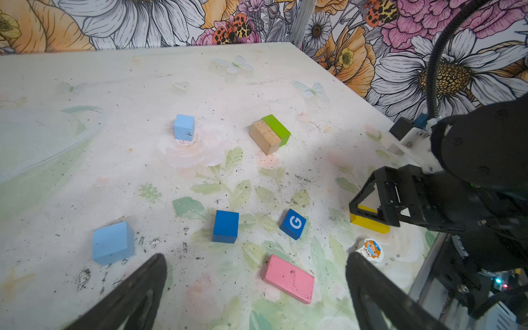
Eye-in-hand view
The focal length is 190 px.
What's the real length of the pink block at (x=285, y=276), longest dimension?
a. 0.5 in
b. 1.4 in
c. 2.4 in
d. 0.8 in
c
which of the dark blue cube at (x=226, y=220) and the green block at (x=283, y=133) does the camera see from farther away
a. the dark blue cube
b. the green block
b
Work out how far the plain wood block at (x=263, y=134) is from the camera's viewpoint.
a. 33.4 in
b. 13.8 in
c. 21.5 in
b
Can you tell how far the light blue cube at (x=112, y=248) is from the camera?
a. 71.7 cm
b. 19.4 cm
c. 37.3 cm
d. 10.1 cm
b
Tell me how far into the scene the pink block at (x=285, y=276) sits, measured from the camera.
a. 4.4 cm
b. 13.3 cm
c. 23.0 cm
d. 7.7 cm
c
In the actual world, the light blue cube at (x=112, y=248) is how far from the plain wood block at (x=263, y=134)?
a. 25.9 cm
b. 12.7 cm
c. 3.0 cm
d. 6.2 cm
a
